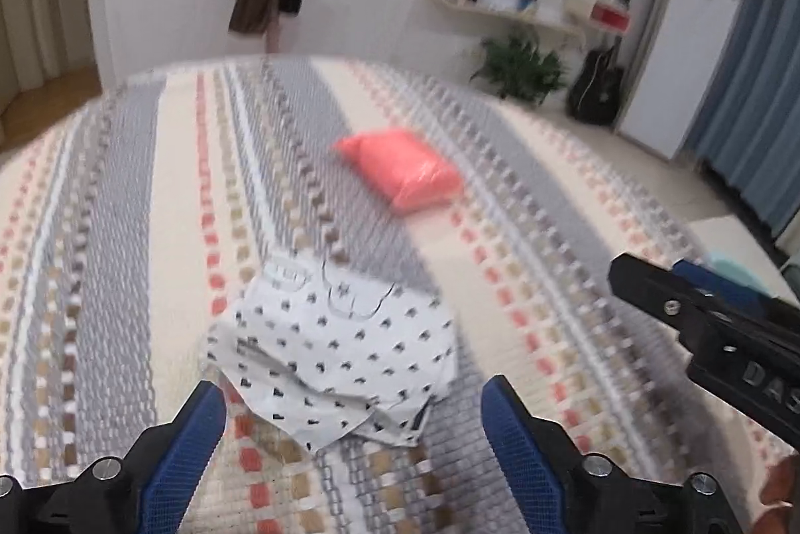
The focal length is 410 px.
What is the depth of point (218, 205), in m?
0.198
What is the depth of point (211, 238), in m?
0.184
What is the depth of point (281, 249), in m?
0.184
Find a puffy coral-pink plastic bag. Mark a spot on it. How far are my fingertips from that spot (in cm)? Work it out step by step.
Where the fingertips would meet: pixel (354, 386), depth ≈ 13.1 cm
Puffy coral-pink plastic bag: pixel (400, 166), depth ≈ 20.3 cm
Forward = object depth - fingertip depth = 20.3 - 13.1 = 7.2 cm
Right of the fingertips ≈ 2.3 cm
Down from the fingertips ≈ -9.3 cm
Distance = √(forward² + right² + down²) = √(7.2² + 2.3² + (-9.3)²) = 12.0 cm
